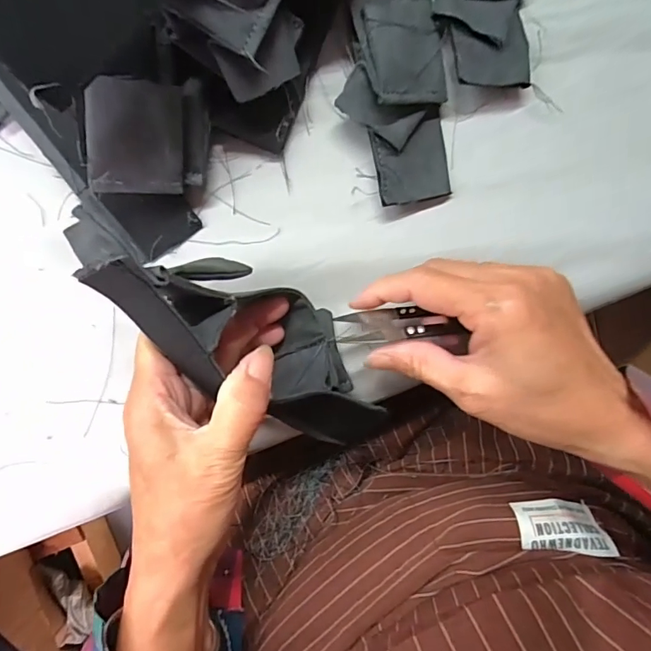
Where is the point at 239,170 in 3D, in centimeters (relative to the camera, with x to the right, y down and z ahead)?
(-5.0, -8.9, 27.0)

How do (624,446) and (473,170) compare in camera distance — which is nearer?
(624,446)

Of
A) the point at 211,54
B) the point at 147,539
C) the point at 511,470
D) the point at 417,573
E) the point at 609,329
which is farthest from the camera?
the point at 609,329

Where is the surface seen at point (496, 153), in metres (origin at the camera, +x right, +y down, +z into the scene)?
(0.101, -0.101, 0.279)

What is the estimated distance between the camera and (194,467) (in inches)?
7.81

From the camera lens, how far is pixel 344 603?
27.4 centimetres

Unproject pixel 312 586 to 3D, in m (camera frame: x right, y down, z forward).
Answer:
(-0.008, 0.169, 0.294)

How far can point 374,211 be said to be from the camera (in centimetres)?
27.5

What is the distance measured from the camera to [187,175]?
253 mm

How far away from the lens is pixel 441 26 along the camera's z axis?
0.855ft

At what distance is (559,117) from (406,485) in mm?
261

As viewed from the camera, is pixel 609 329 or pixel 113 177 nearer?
pixel 113 177

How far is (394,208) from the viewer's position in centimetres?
27.4

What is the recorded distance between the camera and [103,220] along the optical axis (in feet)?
0.58

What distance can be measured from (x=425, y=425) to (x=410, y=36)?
0.25m

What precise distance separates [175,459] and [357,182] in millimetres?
181

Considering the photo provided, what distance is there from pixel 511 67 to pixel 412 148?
0.222 ft

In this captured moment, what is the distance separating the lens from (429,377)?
23.0cm

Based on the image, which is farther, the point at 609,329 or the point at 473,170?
the point at 609,329

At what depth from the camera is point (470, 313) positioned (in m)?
0.21

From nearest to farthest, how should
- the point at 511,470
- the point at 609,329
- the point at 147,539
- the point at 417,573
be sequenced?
the point at 147,539, the point at 417,573, the point at 511,470, the point at 609,329

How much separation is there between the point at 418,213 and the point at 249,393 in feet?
0.49

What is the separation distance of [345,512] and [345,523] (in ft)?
0.04
